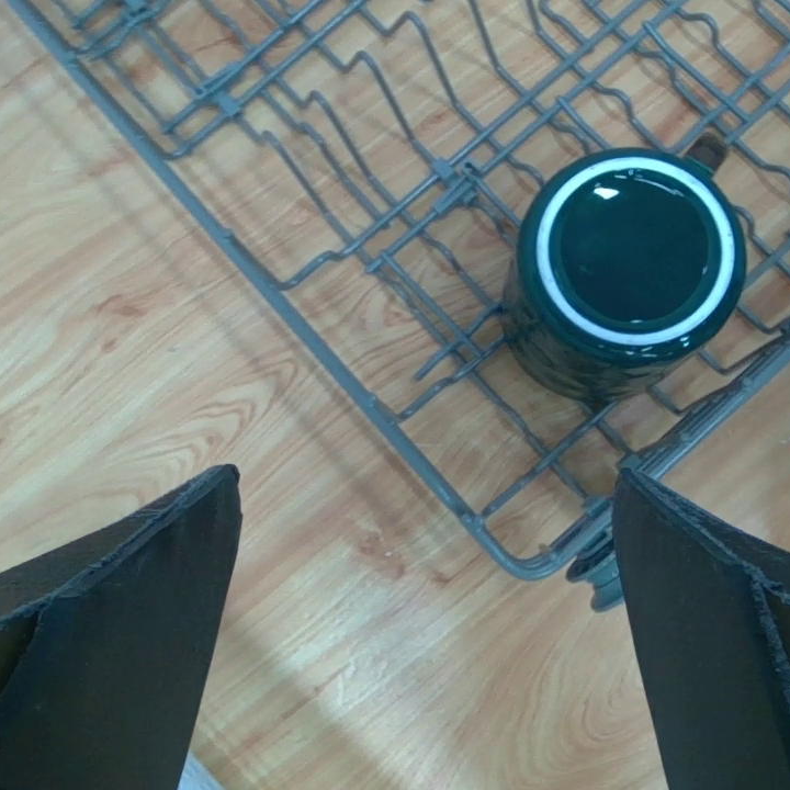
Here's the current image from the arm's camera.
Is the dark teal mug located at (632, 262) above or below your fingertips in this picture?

Above.

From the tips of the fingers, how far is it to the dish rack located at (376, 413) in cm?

18.2

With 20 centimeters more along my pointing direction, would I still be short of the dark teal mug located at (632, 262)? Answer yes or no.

No.

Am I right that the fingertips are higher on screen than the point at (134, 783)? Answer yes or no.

Yes.

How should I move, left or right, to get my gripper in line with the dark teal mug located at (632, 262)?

right

